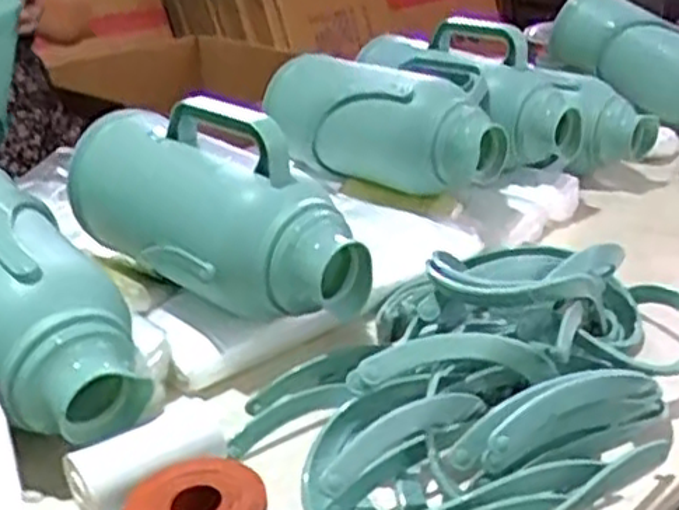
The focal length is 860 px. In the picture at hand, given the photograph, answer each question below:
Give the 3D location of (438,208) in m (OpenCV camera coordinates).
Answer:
(0.131, -0.062, 1.121)

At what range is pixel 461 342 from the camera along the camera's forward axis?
2.209 feet

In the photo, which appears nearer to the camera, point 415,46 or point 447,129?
point 447,129

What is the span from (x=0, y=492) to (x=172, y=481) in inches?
8.31

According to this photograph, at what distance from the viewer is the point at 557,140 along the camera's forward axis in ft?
3.78

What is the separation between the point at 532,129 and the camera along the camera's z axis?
116.8cm

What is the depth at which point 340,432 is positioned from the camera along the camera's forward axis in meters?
0.71

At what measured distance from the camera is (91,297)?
711mm

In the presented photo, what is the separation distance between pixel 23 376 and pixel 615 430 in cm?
46.0

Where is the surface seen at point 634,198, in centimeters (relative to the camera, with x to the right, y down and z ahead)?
(42.7, -8.2, 122.0)

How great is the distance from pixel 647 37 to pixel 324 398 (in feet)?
2.38

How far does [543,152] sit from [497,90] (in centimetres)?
11.5

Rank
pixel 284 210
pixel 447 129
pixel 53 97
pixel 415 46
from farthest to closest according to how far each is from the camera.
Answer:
pixel 53 97 > pixel 415 46 > pixel 447 129 > pixel 284 210

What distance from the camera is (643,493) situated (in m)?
0.66

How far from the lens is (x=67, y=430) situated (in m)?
0.67

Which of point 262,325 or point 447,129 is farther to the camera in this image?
point 447,129

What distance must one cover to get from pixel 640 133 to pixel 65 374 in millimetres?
865

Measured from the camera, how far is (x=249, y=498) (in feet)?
2.01

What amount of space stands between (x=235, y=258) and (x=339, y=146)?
1.270ft

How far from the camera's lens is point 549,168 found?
114.4cm

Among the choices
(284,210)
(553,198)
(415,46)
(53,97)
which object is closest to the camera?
(284,210)

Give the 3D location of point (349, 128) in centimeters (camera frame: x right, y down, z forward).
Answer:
(1.3, -16.5, 111.1)
